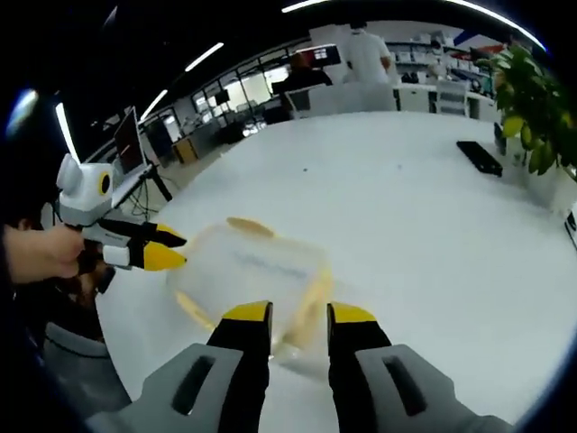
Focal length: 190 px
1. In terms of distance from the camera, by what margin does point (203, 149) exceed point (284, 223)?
Approximately 409.0cm.
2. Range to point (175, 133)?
435.4cm.
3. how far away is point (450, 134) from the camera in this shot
About 41.3cm from the camera.
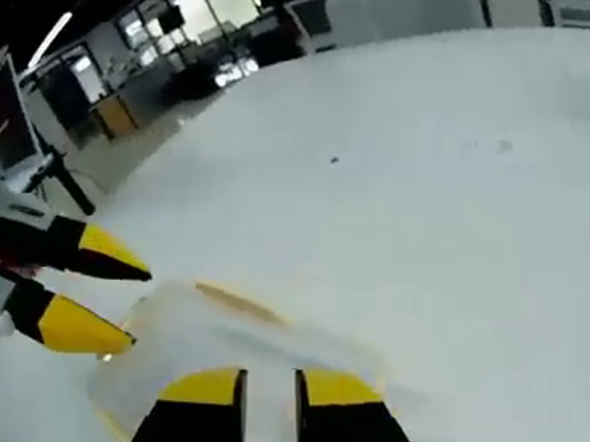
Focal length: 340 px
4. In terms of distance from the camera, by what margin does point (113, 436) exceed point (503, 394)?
Approximately 5.7cm.
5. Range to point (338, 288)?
26.8cm.
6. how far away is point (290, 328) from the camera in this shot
About 25.3cm from the camera.
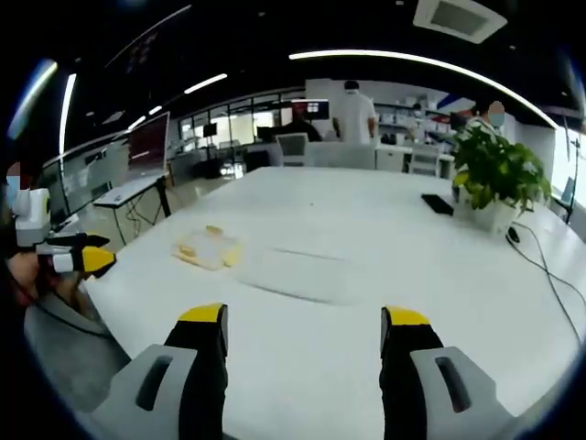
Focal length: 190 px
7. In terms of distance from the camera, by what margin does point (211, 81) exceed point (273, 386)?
Approximately 343.1cm.
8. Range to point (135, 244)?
43.0cm.
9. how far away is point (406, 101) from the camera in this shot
About 416.7cm from the camera.
